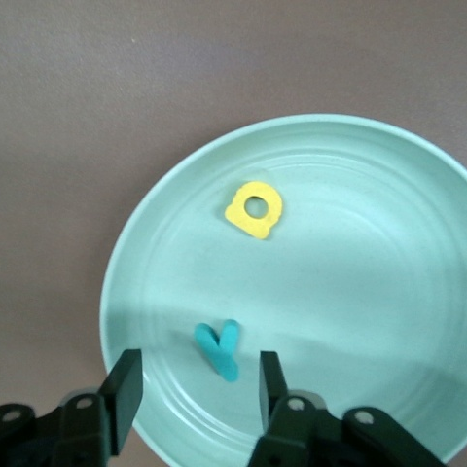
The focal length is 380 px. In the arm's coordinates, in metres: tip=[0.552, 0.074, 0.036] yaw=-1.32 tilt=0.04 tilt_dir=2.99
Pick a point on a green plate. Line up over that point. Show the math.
Green plate: pixel (419, 292)
Spot straight below the gripper: (206, 341)
Offset right in the image ≈ 0.110 m
Offset up in the image ≈ 0.025 m
Image right, in the arm's axes = (cos(yaw), sin(yaw)) = (cos(-1.32), sin(-1.32)) = (0.248, -0.969)
Image up, in the arm's axes = (-sin(yaw), cos(yaw)) = (0.969, 0.248)
Move = offset right × image right + offset up × image up = 0.110 × (0.248, -0.969) + 0.025 × (0.969, 0.248) = (0.052, -0.100) m
Goal = tip + move = (0.552, 0.074) + (0.052, -0.100) = (0.604, -0.026) m
Length of the move = √(0.052² + (-0.100)²) = 0.113 m
Lined up to begin with (within 0.02 m)? 0.113 ≥ 0.02, so no
